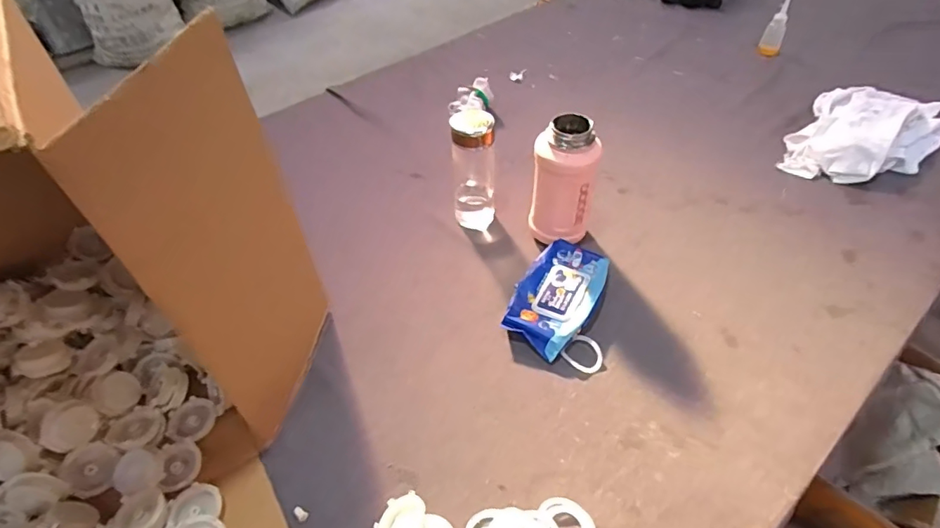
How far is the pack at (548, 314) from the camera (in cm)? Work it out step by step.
Opposite edges: (592, 250), (548, 363)
Actual size ≈ 18.4 cm
Apparent size = √((592 − 548)² + (363 − 250)²) = 121 px
Focal length ≈ 510 px
Distance from the camera = focal length × actual size / apparent size = 510 × 18.4 / 121 = 77.6 cm
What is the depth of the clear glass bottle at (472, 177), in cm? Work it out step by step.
Opposite edges: (472, 108), (471, 229)
Actual size ≈ 20.4 cm
Apparent size = √((472 − 471)² + (229 − 108)²) = 121 px
Distance from the camera = focal length × actual size / apparent size = 510 × 20.4 / 121 = 86.0 cm
